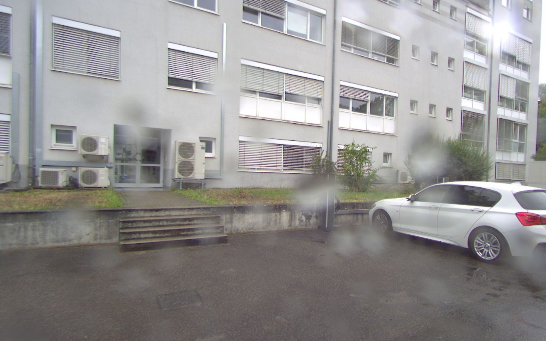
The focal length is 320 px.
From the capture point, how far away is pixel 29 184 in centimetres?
1018

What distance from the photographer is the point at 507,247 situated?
17.5 feet

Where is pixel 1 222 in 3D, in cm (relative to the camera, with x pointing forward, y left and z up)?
(580, 464, -87)

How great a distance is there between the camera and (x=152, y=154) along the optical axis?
55.7 ft

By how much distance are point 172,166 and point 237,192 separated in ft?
10.7

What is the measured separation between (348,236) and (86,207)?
21.4ft

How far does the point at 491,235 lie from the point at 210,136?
10.2m

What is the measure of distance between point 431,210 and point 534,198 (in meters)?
1.87

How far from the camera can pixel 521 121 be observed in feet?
80.6

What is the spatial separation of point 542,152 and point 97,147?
1033 inches

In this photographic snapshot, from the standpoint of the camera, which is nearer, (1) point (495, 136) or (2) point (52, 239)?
(2) point (52, 239)

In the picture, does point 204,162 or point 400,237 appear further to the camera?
point 204,162

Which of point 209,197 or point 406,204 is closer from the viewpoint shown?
point 406,204

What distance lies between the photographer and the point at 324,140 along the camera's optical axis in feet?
51.4

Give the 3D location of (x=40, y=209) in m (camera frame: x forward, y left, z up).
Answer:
(6.03, 4.16, -0.69)

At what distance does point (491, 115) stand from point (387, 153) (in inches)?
423

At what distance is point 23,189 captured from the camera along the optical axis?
9551 mm

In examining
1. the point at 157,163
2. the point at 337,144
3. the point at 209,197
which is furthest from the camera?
the point at 337,144

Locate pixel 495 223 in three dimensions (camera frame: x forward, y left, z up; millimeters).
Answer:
(5527, -3953, -903)

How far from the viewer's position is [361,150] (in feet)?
44.9

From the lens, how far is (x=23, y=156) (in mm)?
10374

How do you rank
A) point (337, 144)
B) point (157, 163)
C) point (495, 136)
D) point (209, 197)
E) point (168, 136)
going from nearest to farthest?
point (209, 197) → point (168, 136) → point (157, 163) → point (337, 144) → point (495, 136)

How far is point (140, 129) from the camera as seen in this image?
14637 mm
